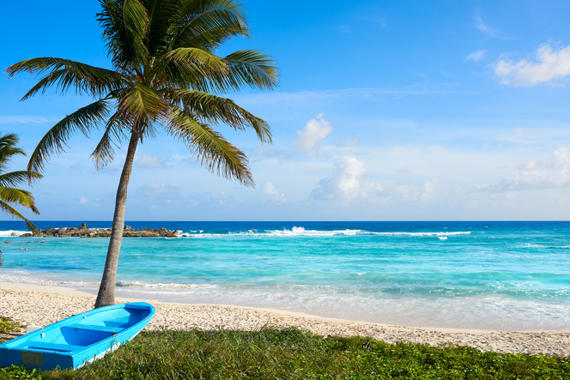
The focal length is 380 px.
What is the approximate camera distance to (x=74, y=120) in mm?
8532

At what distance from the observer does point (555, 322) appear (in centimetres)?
1084

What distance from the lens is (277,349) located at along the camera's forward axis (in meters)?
6.14

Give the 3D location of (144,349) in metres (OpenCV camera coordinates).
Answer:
(-2.16, 2.46, 5.83)

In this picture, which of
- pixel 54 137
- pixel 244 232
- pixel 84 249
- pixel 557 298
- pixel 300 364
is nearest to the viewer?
pixel 300 364

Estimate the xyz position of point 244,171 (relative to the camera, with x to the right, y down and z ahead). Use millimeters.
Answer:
(-902, -395, 8361)

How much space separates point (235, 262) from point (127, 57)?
1915 centimetres

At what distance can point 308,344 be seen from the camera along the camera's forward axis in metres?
6.95

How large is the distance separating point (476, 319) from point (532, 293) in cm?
569

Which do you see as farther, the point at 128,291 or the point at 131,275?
the point at 131,275

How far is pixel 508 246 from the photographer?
127 feet

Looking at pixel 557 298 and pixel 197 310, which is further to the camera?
pixel 557 298

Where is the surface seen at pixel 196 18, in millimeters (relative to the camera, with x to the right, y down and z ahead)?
(-2110, -4071, 8961)

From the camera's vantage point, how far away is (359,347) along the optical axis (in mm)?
7281

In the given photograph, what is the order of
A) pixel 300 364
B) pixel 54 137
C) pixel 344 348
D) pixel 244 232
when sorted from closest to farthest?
1. pixel 300 364
2. pixel 344 348
3. pixel 54 137
4. pixel 244 232

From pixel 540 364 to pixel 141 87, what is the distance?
8876 millimetres

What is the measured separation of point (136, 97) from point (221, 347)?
16.2 feet

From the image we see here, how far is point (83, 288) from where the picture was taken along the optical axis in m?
16.1

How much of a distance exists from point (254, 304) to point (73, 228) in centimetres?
5708

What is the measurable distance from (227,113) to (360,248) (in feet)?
101

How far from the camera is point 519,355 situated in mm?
6994

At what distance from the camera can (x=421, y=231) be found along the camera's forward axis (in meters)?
76.1

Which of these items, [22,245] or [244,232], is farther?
[244,232]
